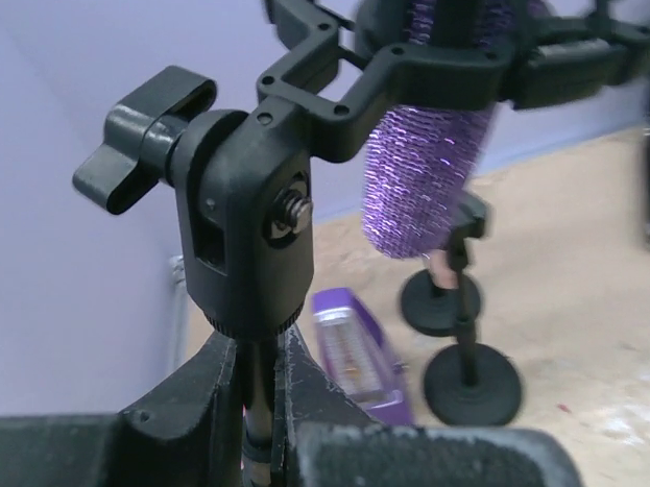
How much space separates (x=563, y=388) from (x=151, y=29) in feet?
2.215

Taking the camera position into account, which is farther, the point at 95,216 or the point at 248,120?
the point at 95,216

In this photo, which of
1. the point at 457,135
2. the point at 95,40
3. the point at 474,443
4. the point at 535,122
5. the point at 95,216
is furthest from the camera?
the point at 535,122

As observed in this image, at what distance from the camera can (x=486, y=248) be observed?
66.7 cm

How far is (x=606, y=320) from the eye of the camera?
548 mm

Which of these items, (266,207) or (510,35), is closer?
(266,207)

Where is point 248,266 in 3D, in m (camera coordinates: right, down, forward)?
(-0.015, 0.004, 0.086)

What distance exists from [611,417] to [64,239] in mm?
674

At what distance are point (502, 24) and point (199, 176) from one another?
0.281 feet

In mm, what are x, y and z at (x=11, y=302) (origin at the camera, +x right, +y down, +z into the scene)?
(-342, 65, 457)

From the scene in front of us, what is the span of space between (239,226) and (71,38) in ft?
2.182

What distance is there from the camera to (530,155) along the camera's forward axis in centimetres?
77.1

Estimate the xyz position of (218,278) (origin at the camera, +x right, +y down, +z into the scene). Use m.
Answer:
(-0.022, 0.007, 0.089)

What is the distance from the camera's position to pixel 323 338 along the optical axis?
1.413 ft

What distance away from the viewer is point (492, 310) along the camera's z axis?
1.952ft

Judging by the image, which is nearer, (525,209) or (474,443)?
(474,443)

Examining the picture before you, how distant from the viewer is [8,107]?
535 millimetres

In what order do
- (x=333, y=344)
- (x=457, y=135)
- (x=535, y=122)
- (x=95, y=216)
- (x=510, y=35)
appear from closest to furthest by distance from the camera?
(x=510, y=35), (x=457, y=135), (x=333, y=344), (x=95, y=216), (x=535, y=122)

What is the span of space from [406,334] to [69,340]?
1.414 feet

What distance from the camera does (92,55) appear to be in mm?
603

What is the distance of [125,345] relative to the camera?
0.637m

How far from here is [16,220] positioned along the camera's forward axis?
49.6 cm

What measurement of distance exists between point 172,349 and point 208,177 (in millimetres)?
704
